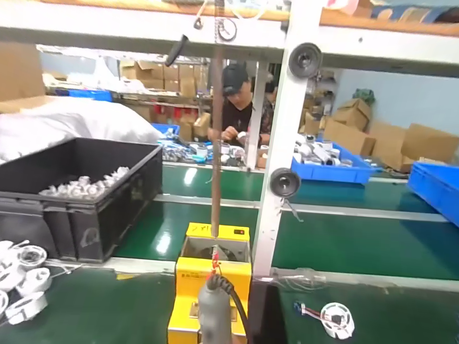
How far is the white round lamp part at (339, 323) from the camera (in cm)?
46.5
